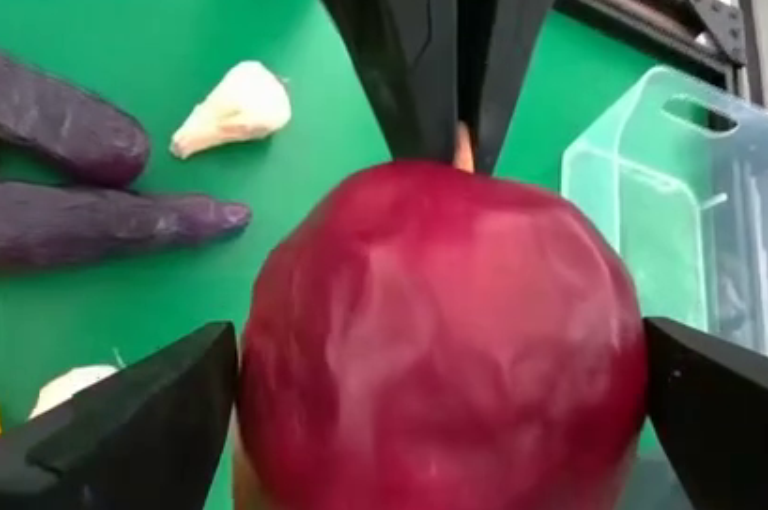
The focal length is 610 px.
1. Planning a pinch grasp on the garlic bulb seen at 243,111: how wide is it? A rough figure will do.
31 mm
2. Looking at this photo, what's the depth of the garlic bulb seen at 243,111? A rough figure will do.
326 mm
